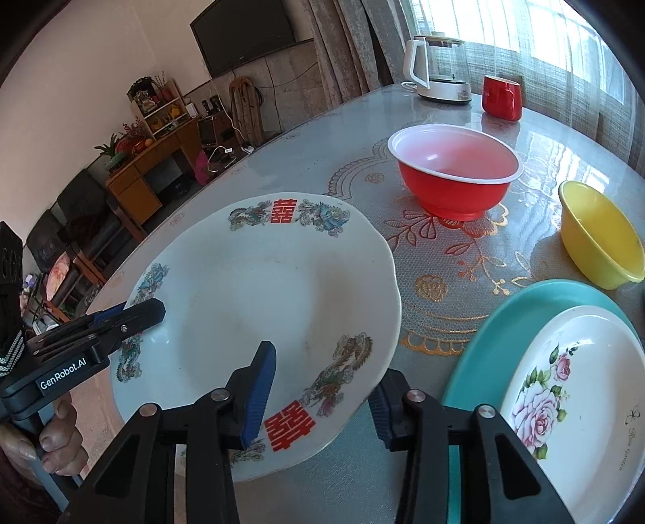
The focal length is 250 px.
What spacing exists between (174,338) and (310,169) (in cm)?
24.0

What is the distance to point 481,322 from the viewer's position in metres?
0.125

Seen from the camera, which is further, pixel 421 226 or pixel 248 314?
pixel 421 226

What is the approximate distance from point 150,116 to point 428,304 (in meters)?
3.085

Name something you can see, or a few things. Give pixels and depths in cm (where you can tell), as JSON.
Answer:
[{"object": "yellow bowl", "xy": [596, 233]}, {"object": "red bowl", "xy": [455, 173]}, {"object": "teal plate", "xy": [504, 322], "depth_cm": 11.1}, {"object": "flowered plate", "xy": [576, 403]}]

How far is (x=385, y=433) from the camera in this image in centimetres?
6.7

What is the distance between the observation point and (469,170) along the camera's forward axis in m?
0.186

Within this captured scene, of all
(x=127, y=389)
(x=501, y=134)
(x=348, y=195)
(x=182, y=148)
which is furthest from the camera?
(x=182, y=148)

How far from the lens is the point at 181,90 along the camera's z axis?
1.774 metres

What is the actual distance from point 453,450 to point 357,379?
0.211 ft

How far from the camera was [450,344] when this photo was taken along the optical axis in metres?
0.124

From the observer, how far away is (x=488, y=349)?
10.8 centimetres

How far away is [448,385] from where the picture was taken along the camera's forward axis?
10.0 cm

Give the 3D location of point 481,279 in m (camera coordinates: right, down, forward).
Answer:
(0.112, -0.002, 0.142)

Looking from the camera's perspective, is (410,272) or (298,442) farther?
(410,272)

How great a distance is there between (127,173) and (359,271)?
8.543ft

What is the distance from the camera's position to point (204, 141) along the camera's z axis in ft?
6.179

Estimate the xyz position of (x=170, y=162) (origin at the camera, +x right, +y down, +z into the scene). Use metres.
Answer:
(-1.680, -1.374, 2.242)
